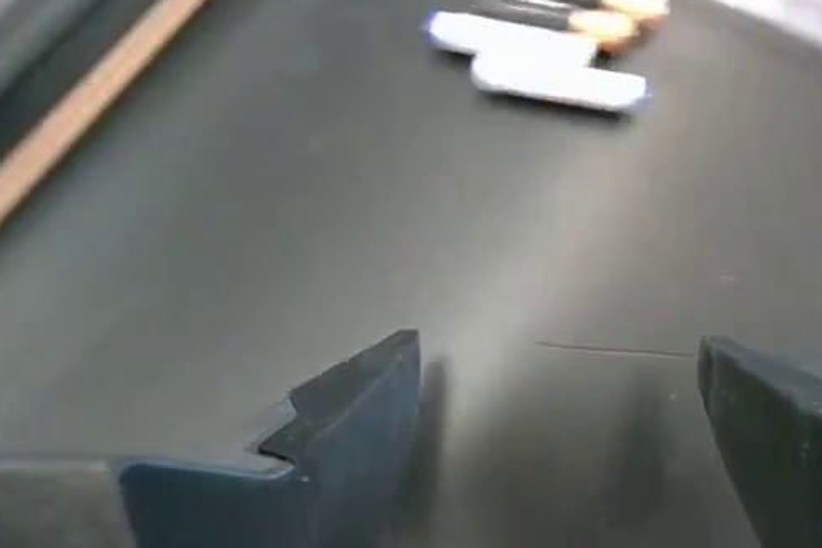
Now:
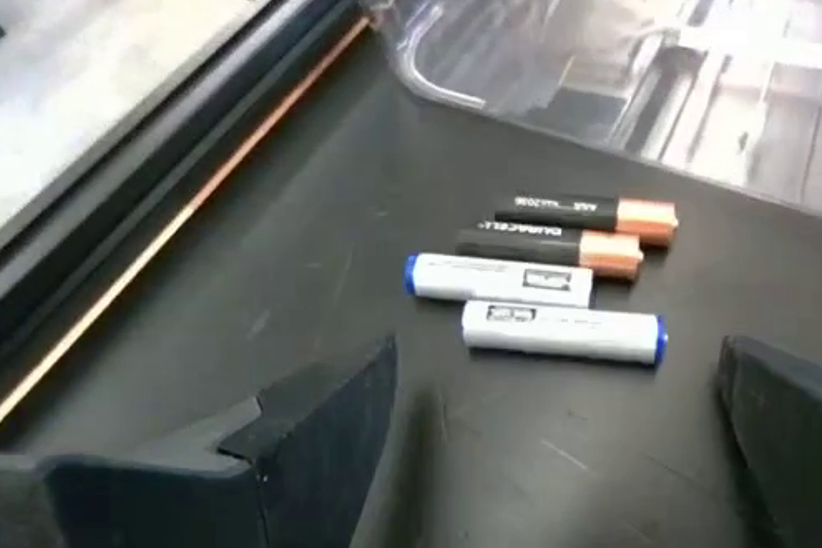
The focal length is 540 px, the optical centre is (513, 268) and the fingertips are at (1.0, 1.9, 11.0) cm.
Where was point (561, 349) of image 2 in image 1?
[560, 99]
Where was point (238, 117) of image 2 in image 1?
out of view
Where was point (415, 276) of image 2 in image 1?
[433, 30]
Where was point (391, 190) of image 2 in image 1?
out of view
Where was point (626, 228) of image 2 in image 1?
[625, 11]
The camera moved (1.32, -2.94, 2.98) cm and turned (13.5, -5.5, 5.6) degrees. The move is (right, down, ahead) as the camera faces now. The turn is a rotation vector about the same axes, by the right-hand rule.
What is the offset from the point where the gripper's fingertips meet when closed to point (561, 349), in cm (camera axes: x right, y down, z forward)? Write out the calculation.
Match in image 1: (560, 99)
Lens distortion: small
Without the rotation = (560, 99) rotated by (-13.5, 5.5, -5.6) degrees = (600, 224)
Parallax in y = 224 − 349 = -125 px
Pixels from centre = 224 − 268 = -44 px
Depth = (focal length × move down − pixels from centre × move ahead) ÷ parallax = (540 × (-2.94) − (-44) × 2.98) ÷ (-125) = (-1587.6 − (-131.12)) ÷ (-125) = -1456.48 ÷ (-125) = 11.7 cm
Right of the camera = (x − centre x) × depth ÷ focal length = (561 − 513) × 11.7 ÷ 540 = 1.0 cm
Down from the camera = (y − centre y) × depth ÷ focal length = (349 − 268) × 11.7 ÷ 540 = 1.8 cm
From the fingertips = (right, down, depth) − fingertips = (1.0, 1.8, 11.7) − (1.0, 1.9, 11.0) = (0.0, -0.1, 0.7) cm
Would closing now pinch that exact spot? maybe
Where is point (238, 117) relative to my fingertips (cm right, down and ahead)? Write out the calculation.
Match in image 1: out of view, so can't triangulate
Estimated depth ≈ 16.6 cm
Right of the camera = (x − centre x) × depth ÷ focal length = (238 − 513) × 16.6 ÷ 540 = -8.5 cm
Down from the camera = (y − centre y) × depth ÷ focal length = (117 − 268) × 16.6 ÷ 540 = -4.6 cm
From the fingertips = (right, down, depth) − fingertips = (-8.5, -4.6, 16.6) − (1.0, 1.9, 11.0) = (-9.5, -6.5, 5.6) cm
Would closing now pinch that exact spot? no
